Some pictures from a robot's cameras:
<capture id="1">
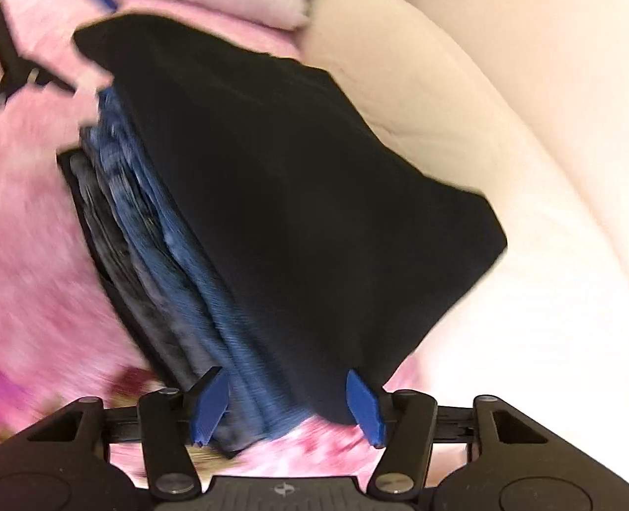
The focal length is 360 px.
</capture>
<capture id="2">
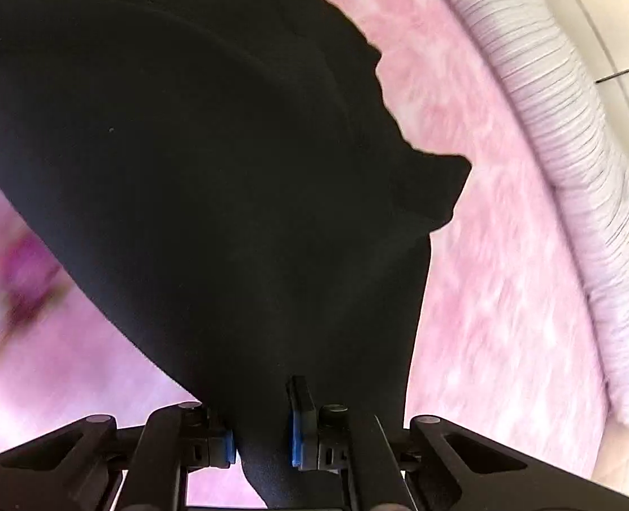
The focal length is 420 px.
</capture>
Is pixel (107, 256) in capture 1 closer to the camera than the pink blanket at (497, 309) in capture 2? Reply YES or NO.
YES.

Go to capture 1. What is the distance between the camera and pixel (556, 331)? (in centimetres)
41.6 cm.

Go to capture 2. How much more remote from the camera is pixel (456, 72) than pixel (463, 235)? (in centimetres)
12.1 cm.

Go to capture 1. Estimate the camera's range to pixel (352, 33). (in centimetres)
74.1 cm.

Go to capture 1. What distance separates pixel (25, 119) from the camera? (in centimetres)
33.4 cm.

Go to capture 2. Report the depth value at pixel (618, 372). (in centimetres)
70.2 cm.

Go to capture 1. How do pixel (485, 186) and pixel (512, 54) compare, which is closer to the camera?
Pixel (485, 186).

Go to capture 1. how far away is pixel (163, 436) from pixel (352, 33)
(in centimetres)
87.9 cm.

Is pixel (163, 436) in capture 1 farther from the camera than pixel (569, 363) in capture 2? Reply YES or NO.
NO.

